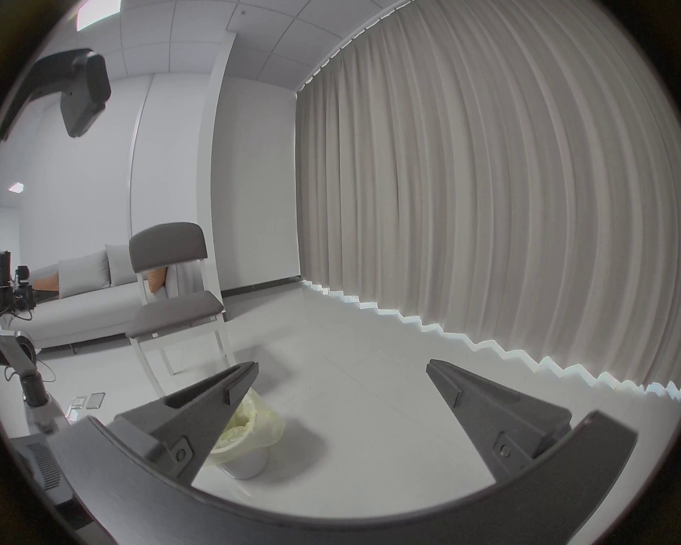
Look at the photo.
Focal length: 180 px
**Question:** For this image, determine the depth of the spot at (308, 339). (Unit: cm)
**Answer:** 116.9

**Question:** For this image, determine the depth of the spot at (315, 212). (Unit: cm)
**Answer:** 207.6

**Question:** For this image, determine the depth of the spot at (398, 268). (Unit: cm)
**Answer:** 138.4

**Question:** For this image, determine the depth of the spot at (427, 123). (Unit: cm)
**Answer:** 91.9

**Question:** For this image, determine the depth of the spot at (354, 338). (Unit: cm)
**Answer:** 116.5

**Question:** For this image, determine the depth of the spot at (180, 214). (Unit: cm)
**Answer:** 146.1

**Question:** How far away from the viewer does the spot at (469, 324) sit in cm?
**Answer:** 98.4

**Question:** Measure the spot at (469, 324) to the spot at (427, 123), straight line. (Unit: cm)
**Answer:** 132.0

